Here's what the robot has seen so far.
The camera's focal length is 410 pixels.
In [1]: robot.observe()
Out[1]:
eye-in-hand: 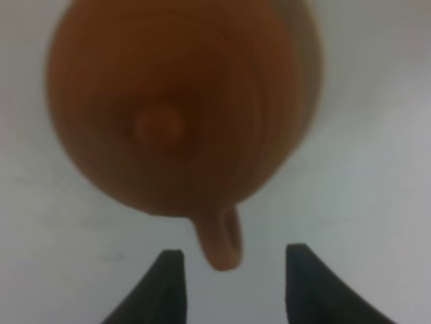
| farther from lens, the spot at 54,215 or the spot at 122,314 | The spot at 54,215 |
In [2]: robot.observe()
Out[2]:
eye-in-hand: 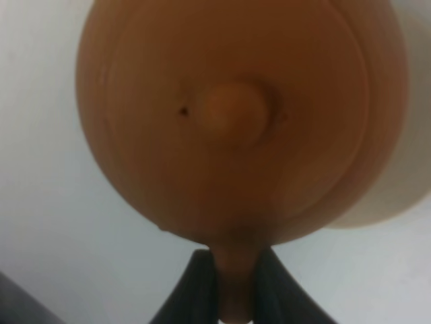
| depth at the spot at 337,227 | 0.216 metres |
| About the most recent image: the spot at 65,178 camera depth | 0.244 metres |
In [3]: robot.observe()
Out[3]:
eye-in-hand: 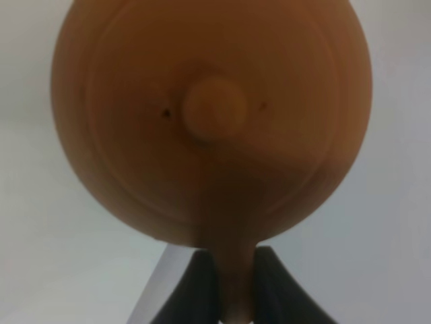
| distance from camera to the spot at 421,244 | 0.402 metres |
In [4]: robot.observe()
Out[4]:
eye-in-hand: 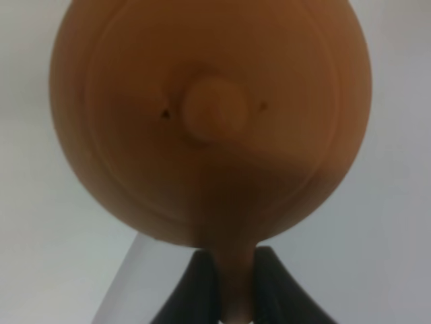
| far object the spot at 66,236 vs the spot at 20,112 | The spot at 66,236 |
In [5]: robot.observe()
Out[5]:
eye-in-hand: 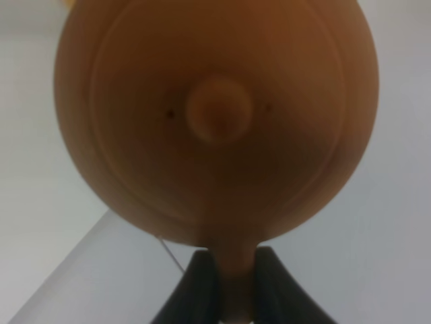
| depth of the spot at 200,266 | 0.102 metres |
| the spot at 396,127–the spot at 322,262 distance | 0.156 metres |
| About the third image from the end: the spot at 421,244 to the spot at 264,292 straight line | 0.366 metres |
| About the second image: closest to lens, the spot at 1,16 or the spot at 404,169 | The spot at 404,169 |
